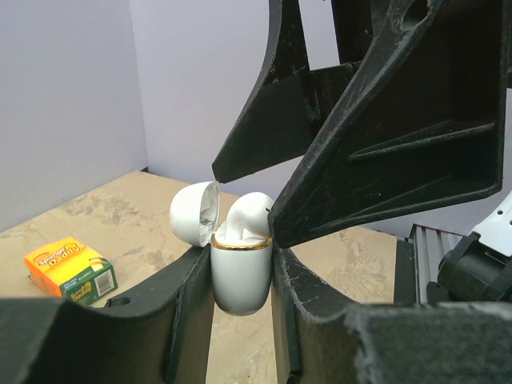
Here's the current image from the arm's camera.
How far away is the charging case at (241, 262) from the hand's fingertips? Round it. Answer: 4 centimetres
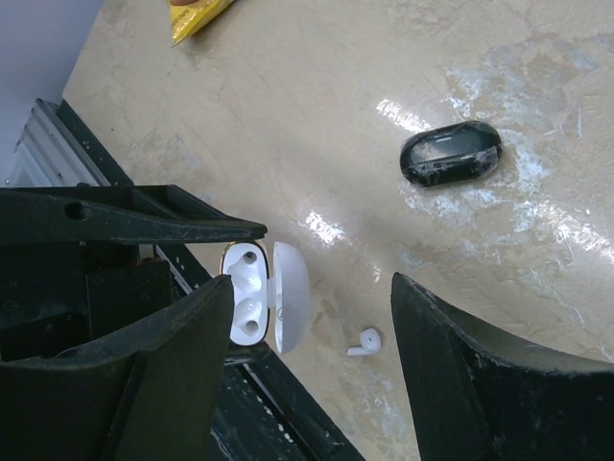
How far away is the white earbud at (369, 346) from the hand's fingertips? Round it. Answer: 15 centimetres
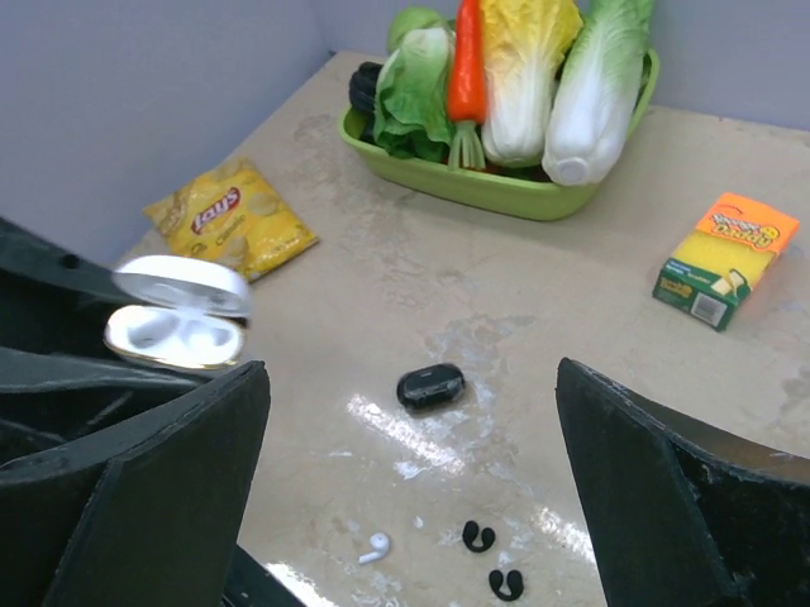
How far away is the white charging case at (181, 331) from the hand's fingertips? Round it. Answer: 10 centimetres
